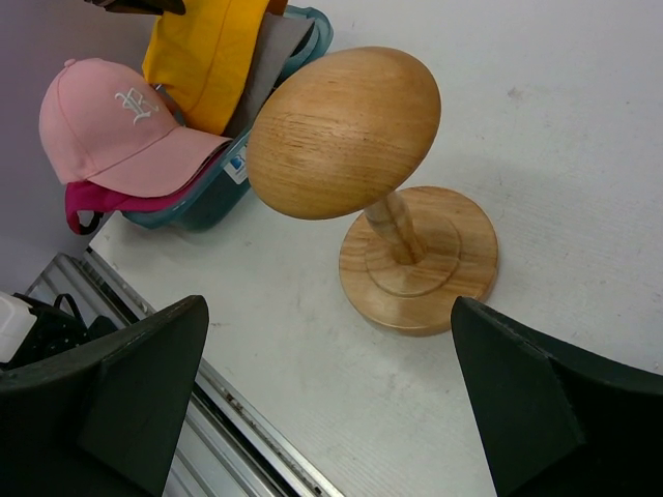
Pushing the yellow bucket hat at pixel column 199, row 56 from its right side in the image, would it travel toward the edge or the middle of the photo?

the edge

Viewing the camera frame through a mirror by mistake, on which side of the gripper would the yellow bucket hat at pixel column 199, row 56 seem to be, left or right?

right

